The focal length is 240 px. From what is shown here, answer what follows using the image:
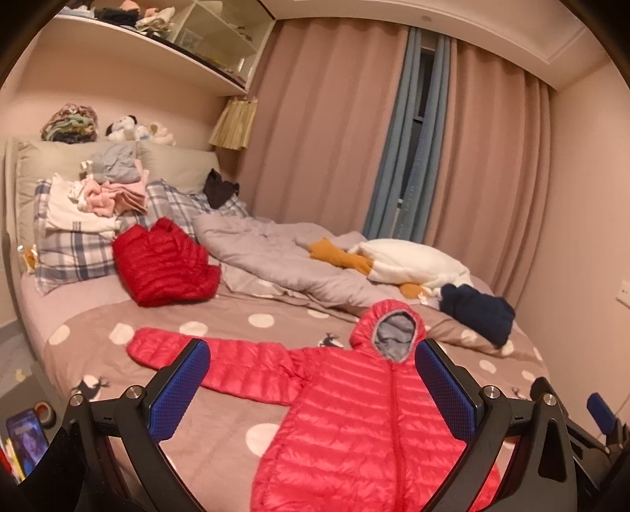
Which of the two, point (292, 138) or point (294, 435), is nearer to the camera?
point (294, 435)

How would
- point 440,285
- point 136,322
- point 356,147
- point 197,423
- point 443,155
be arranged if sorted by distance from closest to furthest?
point 197,423
point 136,322
point 440,285
point 443,155
point 356,147

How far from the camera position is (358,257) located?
904 millimetres

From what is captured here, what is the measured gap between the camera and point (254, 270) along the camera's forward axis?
0.848 metres

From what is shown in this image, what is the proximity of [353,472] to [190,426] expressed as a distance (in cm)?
24.0

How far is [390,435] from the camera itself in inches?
12.05

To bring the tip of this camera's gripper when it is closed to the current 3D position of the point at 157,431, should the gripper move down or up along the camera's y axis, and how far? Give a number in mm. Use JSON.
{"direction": "down", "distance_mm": 17}

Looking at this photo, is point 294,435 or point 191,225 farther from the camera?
point 191,225

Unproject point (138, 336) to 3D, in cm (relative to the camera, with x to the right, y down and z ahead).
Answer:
(-34.1, 12.8, 36.7)

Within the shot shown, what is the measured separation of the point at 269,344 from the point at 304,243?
74.9 centimetres

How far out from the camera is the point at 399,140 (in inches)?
49.14

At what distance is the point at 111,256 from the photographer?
561mm

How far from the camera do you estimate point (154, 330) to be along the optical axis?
40.5cm

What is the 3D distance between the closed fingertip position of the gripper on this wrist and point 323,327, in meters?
0.529

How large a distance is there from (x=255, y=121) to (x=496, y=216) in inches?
68.53

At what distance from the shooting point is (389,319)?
0.633m

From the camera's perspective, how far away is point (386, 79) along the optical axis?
115.9cm

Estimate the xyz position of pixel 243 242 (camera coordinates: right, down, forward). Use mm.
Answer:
(-296, -117, 975)

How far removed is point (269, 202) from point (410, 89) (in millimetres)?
1234

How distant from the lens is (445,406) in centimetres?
7.5

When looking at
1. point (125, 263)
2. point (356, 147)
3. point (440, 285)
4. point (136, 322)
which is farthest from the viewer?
point (356, 147)

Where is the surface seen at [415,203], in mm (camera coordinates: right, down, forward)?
(601, -398, 1311)

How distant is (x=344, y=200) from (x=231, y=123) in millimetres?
954

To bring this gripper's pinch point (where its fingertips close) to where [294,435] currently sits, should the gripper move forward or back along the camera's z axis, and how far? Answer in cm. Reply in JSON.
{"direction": "forward", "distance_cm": 15.3}

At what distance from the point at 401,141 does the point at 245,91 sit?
112.0 centimetres

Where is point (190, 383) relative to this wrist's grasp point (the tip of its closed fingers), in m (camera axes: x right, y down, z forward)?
(-0.051, 0.011, -0.048)

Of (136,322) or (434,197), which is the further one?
(434,197)
